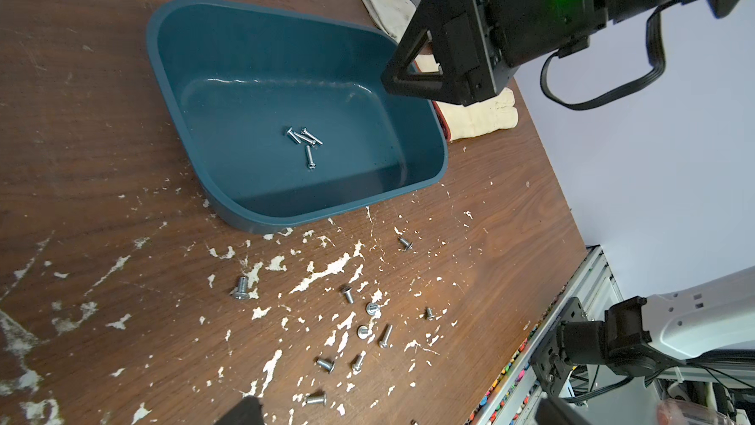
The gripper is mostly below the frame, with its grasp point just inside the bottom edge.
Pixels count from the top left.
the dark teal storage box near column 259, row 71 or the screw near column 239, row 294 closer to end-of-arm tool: The screw.
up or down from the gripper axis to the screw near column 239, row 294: Down.
